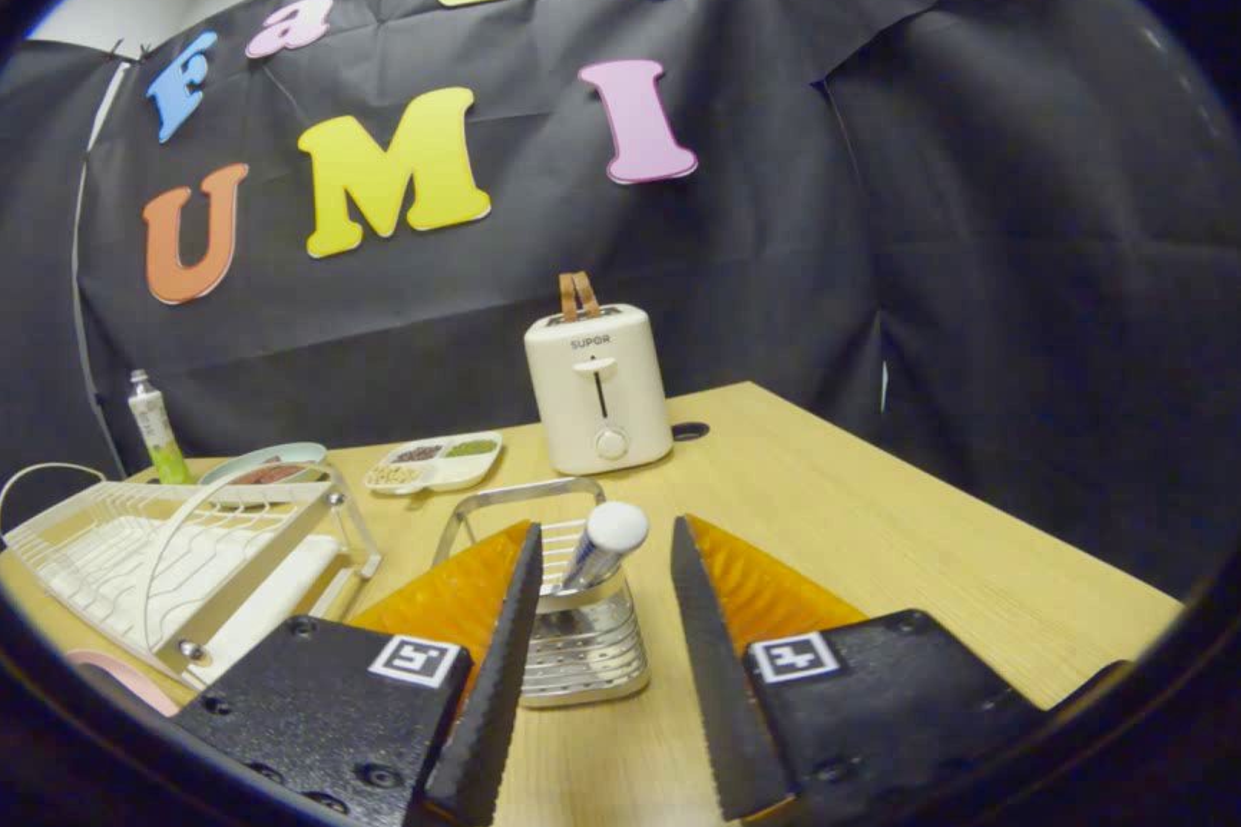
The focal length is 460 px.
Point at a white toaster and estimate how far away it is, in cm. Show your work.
Position in the image: (591, 357)
Edges: (538, 401), (660, 376)
Apparent span = √((660 − 538)² + (401 − 376)²) = 125 px
Physical span ≈ 11.2 cm
Depth = focal length × physical span ÷ apparent span = 460 × 11.2 ÷ 125 = 41.2 cm
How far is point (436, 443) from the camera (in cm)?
55.6
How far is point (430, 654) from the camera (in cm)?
6.1
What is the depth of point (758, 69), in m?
0.670
